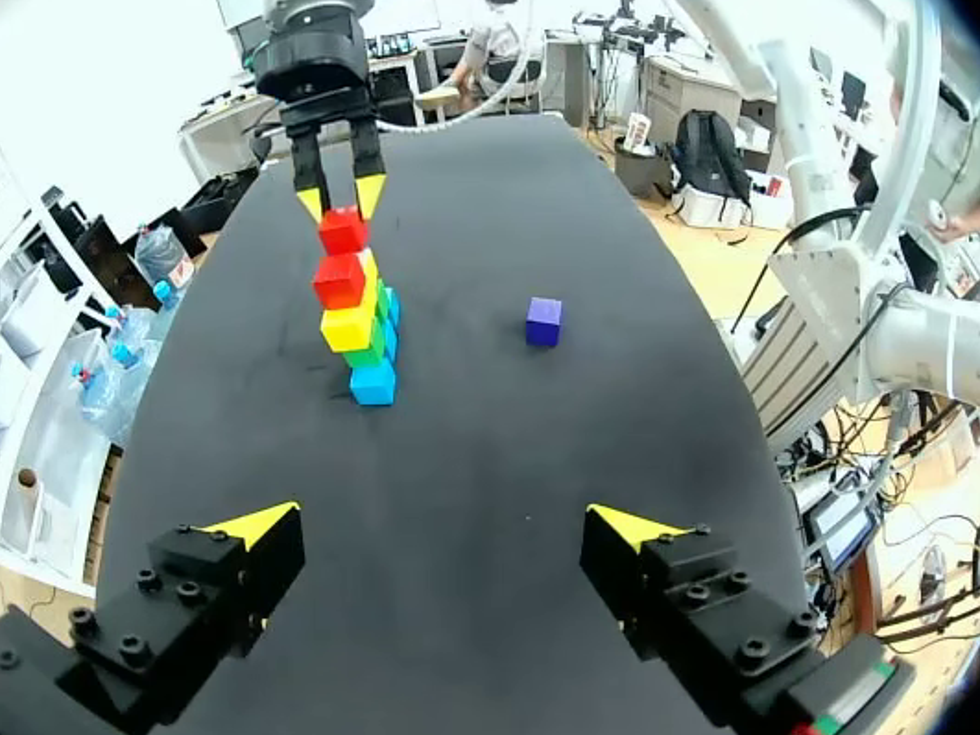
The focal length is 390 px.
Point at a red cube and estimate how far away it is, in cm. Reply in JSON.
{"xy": [338, 281], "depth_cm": 26.6}
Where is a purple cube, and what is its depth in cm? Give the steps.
Pixel: (543, 324)
Edge pixels: (541, 346), (545, 300)
Apparent size = √((545 − 541)² + (346 − 300)²) = 46 px
Physical size ≈ 4.2 cm
Depth = focal length × physical size / apparent size = 390 × 4.2 / 46 = 35.6 cm
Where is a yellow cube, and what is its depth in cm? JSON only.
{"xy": [346, 327], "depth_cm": 28.2}
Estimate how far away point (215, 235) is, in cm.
215.1
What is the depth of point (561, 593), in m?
0.228
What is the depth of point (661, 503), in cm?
25.1
